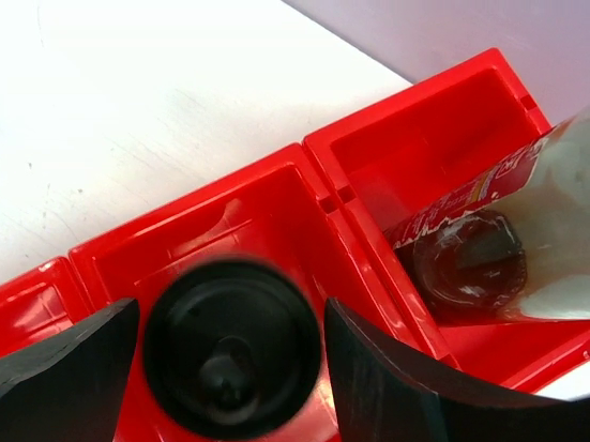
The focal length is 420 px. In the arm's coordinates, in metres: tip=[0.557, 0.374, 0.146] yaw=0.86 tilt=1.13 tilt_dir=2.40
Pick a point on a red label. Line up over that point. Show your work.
Red label: pixel (488, 189)
Spot straight below the gripper: (229, 311)
Error right in the picture ≈ 0.087 m
Error up in the picture ≈ 0.040 m
Picture right, in the arm's axes = (cos(yaw), sin(yaw)) = (cos(0.86), sin(0.86)) = (0.652, 0.758)
Picture up, in the arm's axes = (-sin(yaw), cos(yaw)) = (-0.758, 0.652)
Move = error right × picture right + error up × picture up = 0.087 × (0.652, 0.758) + 0.040 × (-0.758, 0.652) = (0.026, 0.092) m
Goal = tip + move = (0.557, 0.374) + (0.026, 0.092) = (0.583, 0.466) m
Length of the move = √(0.026² + 0.092²) = 0.096 m
Lined up before moving (within 0.02 m)? 0.096 ≥ 0.02, so no
